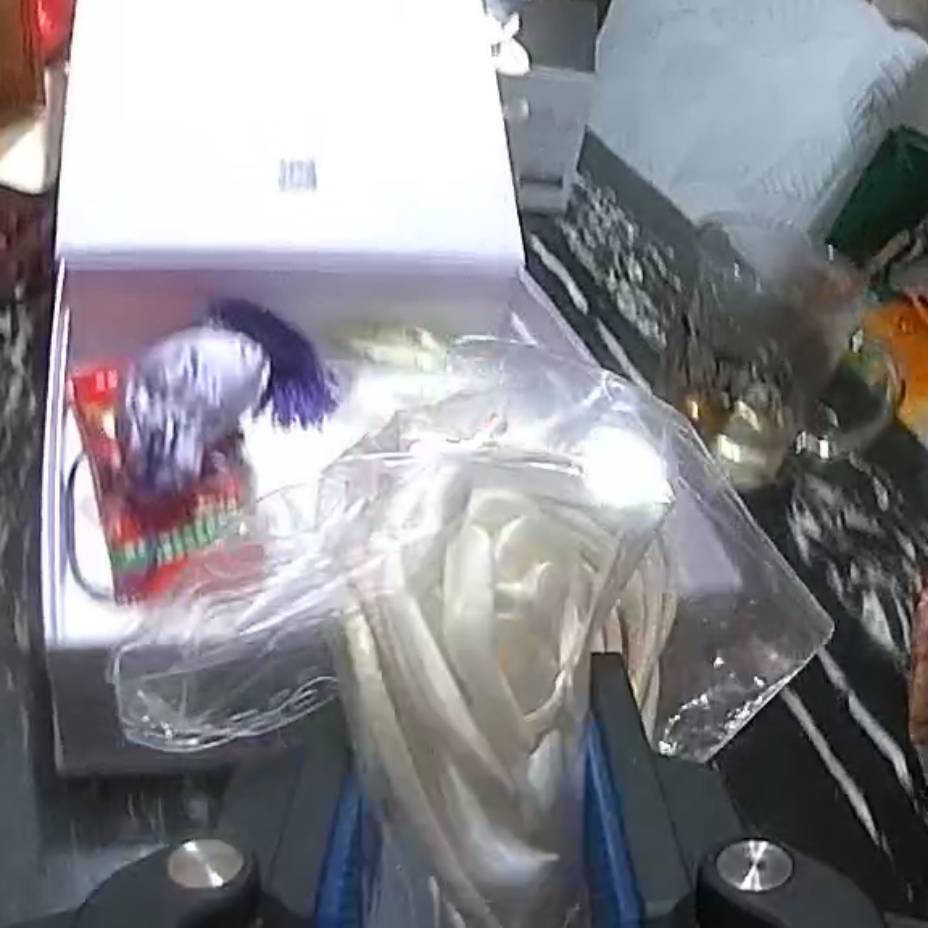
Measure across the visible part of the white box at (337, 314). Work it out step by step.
Physical span ≈ 21.6 cm
Opposite edges: (56, 294), (505, 326)
Span in pixels = √((505 - 56)² + (326 - 294)²) = 450 px
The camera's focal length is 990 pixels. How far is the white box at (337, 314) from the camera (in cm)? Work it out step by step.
Distance from the camera = focal length × physical span / span in pixels = 990 × 21.6 / 450 = 47.5 cm
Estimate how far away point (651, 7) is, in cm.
100.2
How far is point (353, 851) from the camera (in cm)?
8.6
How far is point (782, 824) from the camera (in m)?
0.306
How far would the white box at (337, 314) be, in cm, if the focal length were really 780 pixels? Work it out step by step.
Distance from the camera = focal length × physical span / span in pixels = 780 × 21.6 / 450 = 37.4 cm
